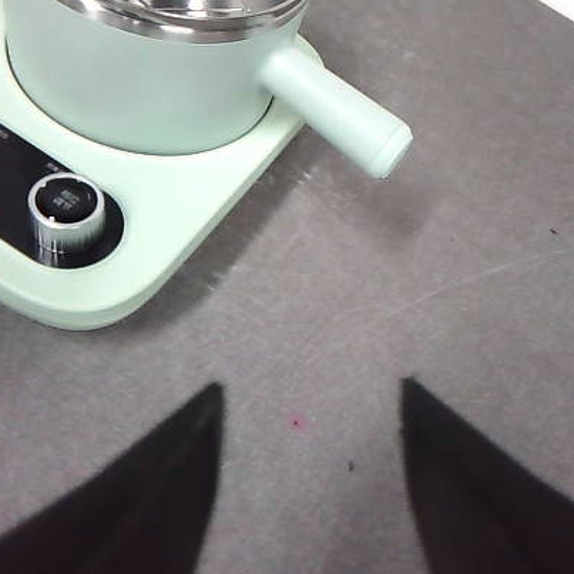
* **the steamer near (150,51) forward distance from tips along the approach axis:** 19.5 centimetres
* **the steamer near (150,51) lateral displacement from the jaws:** left by 7.2 centimetres
